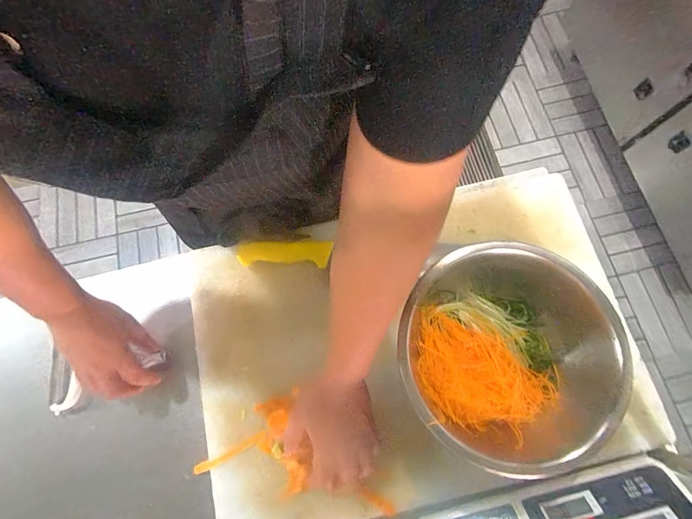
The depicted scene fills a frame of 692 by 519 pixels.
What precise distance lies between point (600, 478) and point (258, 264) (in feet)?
1.800

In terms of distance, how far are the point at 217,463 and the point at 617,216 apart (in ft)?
5.837

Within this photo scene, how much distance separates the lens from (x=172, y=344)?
0.531 meters

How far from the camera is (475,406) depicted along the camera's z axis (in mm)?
425

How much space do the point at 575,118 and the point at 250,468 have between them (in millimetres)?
1915

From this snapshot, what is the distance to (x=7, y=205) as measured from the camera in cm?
34.7

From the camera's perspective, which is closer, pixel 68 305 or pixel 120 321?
pixel 68 305

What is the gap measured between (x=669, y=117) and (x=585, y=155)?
400 millimetres

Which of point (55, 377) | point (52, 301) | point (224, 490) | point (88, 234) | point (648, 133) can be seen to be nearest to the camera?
point (52, 301)

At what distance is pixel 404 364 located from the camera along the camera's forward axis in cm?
41.8

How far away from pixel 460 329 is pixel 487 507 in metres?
0.226

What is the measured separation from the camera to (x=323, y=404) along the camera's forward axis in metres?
0.420

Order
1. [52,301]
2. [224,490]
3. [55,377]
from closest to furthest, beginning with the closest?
[52,301] < [224,490] < [55,377]

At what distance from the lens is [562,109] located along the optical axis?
1.713 m

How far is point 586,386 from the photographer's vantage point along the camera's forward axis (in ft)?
1.443

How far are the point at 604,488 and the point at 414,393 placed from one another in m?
0.288

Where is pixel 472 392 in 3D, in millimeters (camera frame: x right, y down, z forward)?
(154, 162, 427)

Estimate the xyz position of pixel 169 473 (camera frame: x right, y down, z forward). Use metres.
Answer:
(-0.257, 0.312, 0.512)

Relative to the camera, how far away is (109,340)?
17.57 inches

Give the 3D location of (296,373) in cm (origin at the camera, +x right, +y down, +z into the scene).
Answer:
(-7.2, 16.5, 50.5)

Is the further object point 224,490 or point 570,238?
point 570,238

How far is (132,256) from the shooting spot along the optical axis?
624 mm
